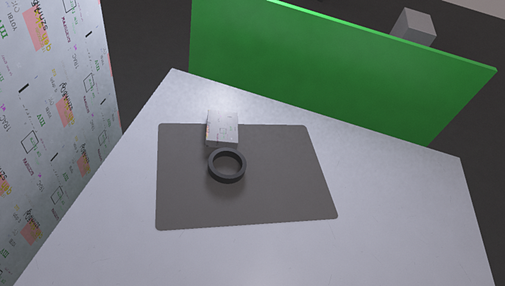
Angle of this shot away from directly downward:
42 degrees
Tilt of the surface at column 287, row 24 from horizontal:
90 degrees
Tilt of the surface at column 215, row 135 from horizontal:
0 degrees
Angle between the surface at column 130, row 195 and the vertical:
90 degrees
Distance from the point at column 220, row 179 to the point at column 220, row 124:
17 centimeters
